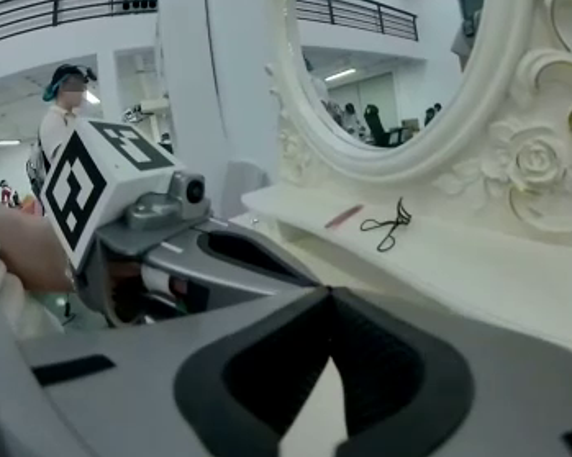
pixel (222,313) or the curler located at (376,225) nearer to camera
pixel (222,313)
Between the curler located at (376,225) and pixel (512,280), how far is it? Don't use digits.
nineteen centimetres
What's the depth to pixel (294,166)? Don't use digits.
sixty centimetres
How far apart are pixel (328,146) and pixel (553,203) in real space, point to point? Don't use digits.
thirty-seven centimetres
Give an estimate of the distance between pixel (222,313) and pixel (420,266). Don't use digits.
twenty-two centimetres
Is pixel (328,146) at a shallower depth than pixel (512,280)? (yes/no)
no
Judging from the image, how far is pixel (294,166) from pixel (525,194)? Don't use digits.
forty-nine centimetres
